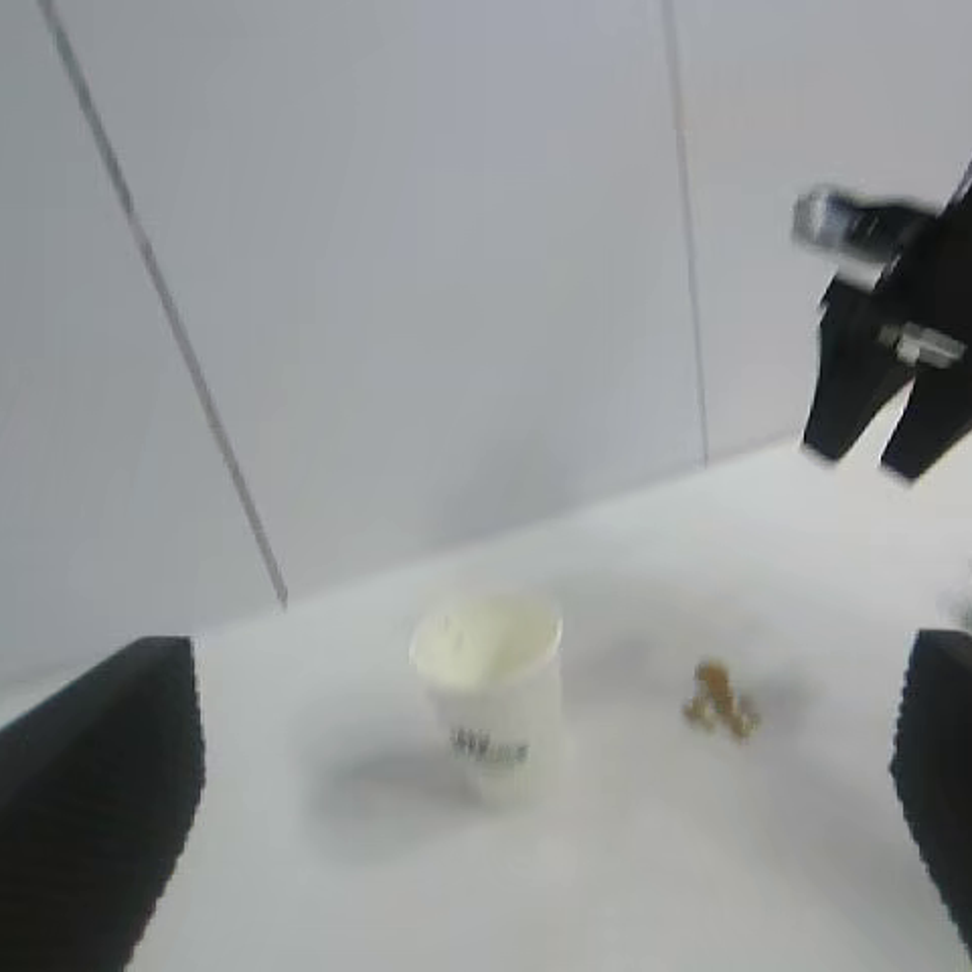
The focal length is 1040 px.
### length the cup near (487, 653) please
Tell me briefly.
The span of the cup near (487, 653) along its longest direction is 0.114 metres.

